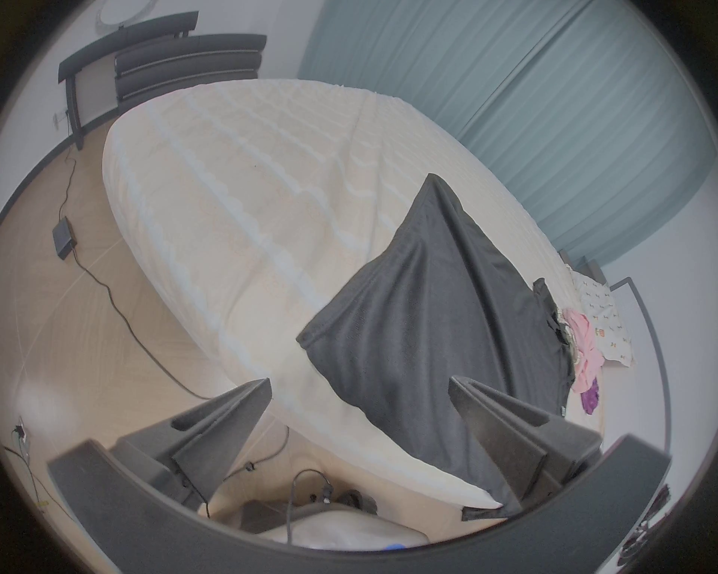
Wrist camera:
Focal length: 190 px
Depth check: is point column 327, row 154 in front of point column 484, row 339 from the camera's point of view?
No.
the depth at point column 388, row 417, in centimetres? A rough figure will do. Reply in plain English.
The distance from the camera to point column 388, row 417 is 13 centimeters.
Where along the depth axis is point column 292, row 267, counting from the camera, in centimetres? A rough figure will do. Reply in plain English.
The distance from the camera to point column 292, row 267 is 16 centimeters.
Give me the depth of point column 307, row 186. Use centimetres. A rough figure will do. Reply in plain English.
From the look of it, point column 307, row 186 is 20 centimeters from the camera.
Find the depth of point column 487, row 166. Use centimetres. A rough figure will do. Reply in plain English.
The z-distance from the camera to point column 487, row 166 is 115 centimeters.
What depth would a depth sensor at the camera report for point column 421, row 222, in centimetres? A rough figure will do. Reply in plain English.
Along the camera's viewing axis, point column 421, row 222 is 27 centimeters out.
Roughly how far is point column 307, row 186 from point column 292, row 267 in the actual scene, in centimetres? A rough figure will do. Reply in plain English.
Going straight from point column 307, row 186 to point column 292, row 267 covers 11 centimeters.
